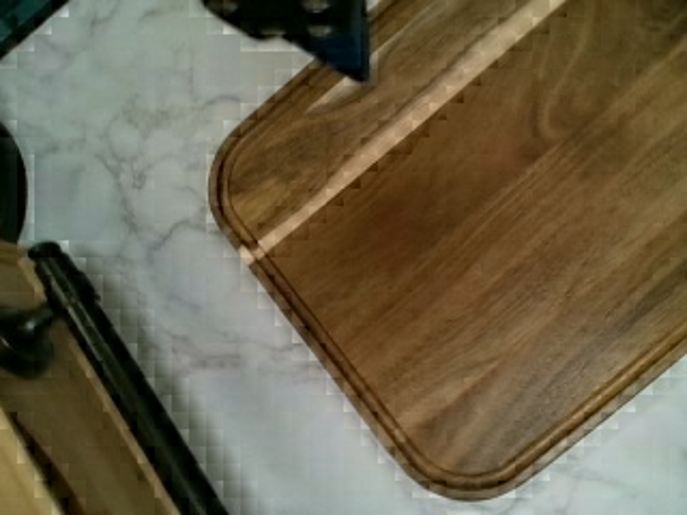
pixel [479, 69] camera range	453 mm.
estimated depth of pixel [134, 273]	497 mm.
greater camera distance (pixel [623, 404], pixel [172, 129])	Pixel [172, 129].
